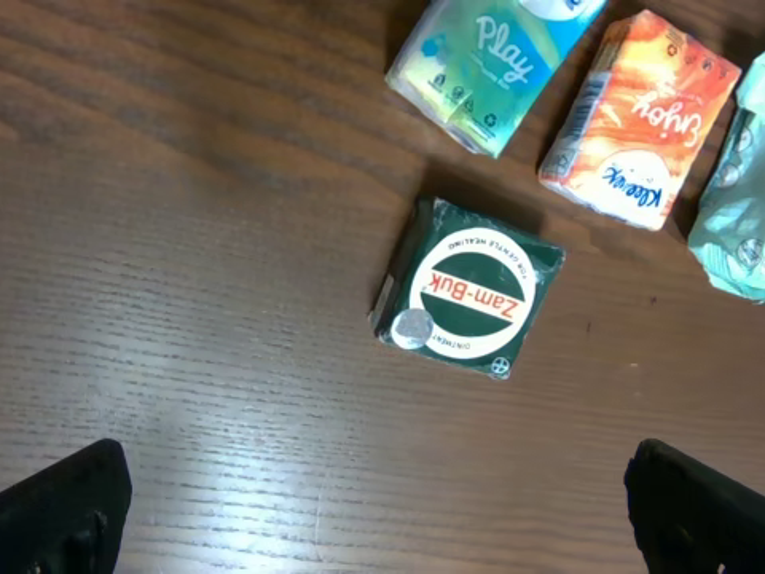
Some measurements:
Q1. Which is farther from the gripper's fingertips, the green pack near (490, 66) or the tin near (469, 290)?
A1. the green pack

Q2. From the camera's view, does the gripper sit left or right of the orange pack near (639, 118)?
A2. left

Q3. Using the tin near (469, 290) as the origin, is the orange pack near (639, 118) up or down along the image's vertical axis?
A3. up

